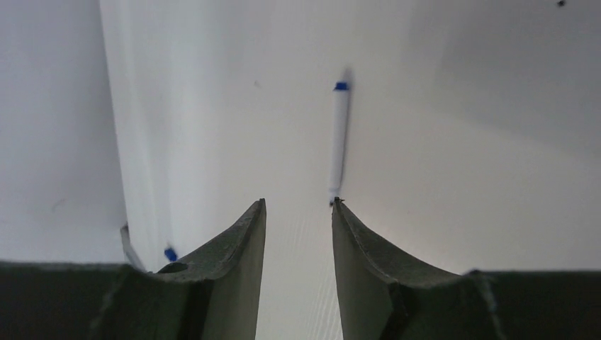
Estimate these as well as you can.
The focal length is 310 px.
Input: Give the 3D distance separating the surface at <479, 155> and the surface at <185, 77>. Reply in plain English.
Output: The straight-line distance between the surface at <479, 155> and the surface at <185, 77> is 31.4 centimetres.
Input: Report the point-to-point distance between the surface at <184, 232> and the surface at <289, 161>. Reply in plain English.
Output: The vector from the surface at <184, 232> to the surface at <289, 161> has a length of 29.3 centimetres.
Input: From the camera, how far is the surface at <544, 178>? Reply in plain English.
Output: From the lens, the surface at <544, 178> is about 13.2 centimetres away.
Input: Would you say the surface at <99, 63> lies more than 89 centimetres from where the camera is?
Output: no
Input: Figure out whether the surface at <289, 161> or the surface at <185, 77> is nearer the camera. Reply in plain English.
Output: Measured from the camera, the closer of the surface at <185, 77> and the surface at <289, 161> is the surface at <289, 161>.
